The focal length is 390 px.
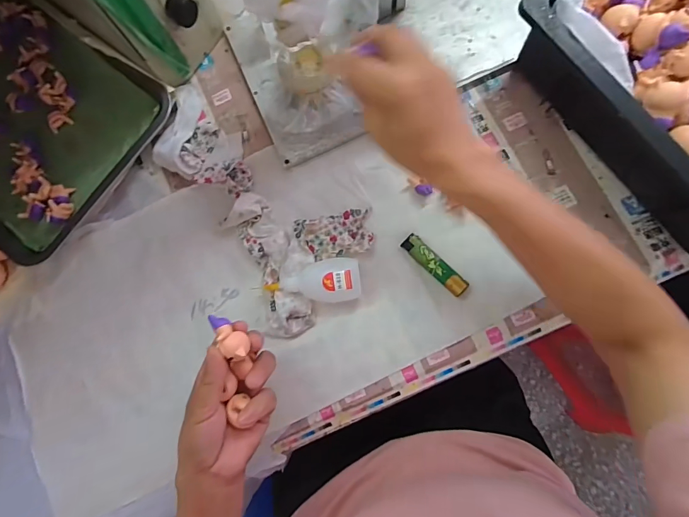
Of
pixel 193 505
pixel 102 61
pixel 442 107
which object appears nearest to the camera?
pixel 442 107

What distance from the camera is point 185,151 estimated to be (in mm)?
452

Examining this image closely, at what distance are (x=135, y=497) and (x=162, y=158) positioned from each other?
0.378 metres

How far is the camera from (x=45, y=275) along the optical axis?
1.450 ft

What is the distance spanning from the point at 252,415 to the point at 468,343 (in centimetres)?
23.0

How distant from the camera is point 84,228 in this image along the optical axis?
1.464ft

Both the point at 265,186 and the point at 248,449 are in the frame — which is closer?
the point at 248,449

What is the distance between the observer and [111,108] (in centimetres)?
47.9

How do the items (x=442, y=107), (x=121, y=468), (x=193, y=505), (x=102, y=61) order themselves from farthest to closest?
1. (x=102, y=61)
2. (x=121, y=468)
3. (x=193, y=505)
4. (x=442, y=107)

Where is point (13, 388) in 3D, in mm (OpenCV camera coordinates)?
(-390, 152, 437)

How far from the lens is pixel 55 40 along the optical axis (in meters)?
0.479

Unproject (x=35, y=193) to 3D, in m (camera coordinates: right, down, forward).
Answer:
(-0.360, -0.075, 0.434)

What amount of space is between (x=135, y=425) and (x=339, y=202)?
0.337m

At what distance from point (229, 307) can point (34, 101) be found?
0.372m

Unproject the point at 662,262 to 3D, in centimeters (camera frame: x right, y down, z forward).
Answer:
(32.0, 0.4, 42.1)

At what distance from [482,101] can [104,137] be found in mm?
457

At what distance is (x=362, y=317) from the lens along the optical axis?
0.424 metres

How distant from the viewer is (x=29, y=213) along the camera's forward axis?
0.434 metres

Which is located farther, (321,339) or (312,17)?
(321,339)

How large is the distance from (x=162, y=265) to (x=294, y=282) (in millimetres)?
167

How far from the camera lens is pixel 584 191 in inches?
17.05

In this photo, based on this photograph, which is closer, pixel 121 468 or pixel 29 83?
pixel 121 468

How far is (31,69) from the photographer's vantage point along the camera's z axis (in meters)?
0.465
